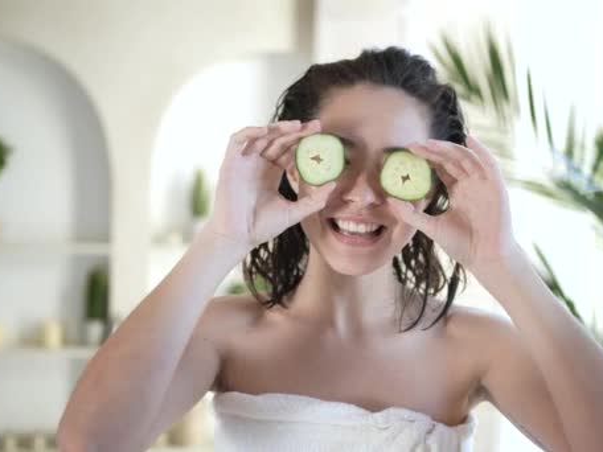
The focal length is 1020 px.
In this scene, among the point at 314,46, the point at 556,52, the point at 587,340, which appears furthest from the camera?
the point at 314,46

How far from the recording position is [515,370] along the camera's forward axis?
164 cm

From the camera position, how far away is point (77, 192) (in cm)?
587

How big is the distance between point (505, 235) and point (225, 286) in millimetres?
4354

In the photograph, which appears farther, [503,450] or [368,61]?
[503,450]

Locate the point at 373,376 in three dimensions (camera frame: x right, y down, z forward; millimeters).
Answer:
(118, 246, 1666)

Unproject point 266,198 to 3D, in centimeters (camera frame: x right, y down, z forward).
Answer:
(-5, -4, 159)

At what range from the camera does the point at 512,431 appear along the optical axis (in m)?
4.67

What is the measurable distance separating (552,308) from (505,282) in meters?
0.08

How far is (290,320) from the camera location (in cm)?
171

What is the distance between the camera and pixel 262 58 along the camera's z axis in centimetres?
596

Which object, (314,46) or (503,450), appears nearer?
(503,450)

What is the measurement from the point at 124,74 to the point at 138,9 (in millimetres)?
367

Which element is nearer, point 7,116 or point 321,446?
point 321,446

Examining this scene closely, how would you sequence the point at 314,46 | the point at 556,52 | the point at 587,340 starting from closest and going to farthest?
the point at 587,340 → the point at 556,52 → the point at 314,46

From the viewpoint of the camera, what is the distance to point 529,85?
2623 mm

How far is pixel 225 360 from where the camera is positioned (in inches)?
65.2

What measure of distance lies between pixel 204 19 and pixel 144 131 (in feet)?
2.33

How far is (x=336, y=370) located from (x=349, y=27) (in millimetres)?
3986

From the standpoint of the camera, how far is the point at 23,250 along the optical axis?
18.5 feet

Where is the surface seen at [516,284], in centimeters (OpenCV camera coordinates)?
(32, 9, 153)

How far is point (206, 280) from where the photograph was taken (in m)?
1.53

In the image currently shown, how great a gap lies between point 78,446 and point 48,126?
459 cm
